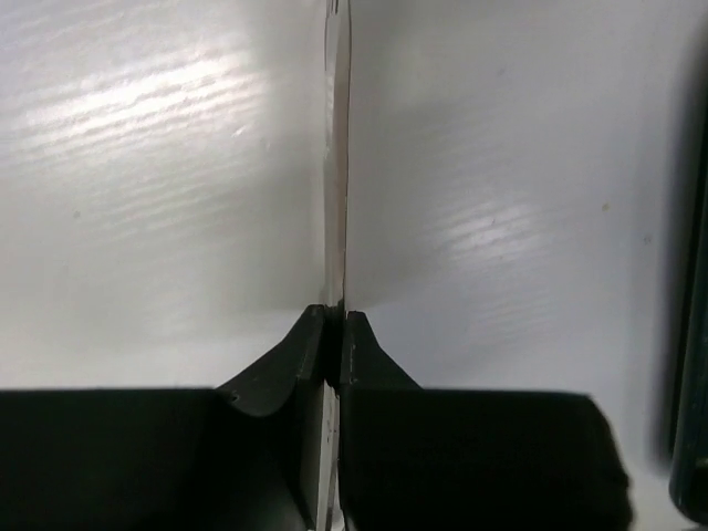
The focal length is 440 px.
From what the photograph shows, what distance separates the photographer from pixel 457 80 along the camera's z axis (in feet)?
0.42

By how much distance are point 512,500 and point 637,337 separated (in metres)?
0.18

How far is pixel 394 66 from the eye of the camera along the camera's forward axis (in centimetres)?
12.4

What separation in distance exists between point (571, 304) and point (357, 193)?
95 mm

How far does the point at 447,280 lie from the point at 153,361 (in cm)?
11.0

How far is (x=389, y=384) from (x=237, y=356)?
0.09 m

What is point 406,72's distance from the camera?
0.12 meters

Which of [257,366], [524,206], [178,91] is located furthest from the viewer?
[524,206]

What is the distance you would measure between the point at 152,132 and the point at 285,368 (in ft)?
0.27

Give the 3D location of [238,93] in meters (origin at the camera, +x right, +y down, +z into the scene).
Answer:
(-0.033, -0.050, 0.122)

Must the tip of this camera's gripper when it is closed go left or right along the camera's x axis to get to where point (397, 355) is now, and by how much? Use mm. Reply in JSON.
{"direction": "right", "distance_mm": 23}

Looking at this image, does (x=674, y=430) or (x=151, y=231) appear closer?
(x=151, y=231)

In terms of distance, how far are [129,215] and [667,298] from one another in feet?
0.65

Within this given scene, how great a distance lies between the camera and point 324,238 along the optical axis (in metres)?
0.14

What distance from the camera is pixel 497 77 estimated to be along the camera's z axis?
128mm

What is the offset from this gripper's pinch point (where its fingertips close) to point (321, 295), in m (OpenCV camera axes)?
(-0.005, -0.007, 0.003)

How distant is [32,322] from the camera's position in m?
0.14

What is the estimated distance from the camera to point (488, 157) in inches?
5.44

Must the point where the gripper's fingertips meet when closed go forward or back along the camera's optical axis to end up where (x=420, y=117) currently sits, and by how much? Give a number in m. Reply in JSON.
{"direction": "back", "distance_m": 0.019}

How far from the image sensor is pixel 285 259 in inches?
5.73

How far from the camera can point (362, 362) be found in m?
0.10

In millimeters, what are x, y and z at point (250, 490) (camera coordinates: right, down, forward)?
(-13, 29, 56)

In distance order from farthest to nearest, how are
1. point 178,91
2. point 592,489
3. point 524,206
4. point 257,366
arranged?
1. point 524,206
2. point 178,91
3. point 257,366
4. point 592,489

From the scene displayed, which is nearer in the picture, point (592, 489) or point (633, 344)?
point (592, 489)

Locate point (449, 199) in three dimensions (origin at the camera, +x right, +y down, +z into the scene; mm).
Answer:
(31, -23, 143)

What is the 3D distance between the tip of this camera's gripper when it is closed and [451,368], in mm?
56

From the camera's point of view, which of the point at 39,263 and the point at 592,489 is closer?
the point at 592,489
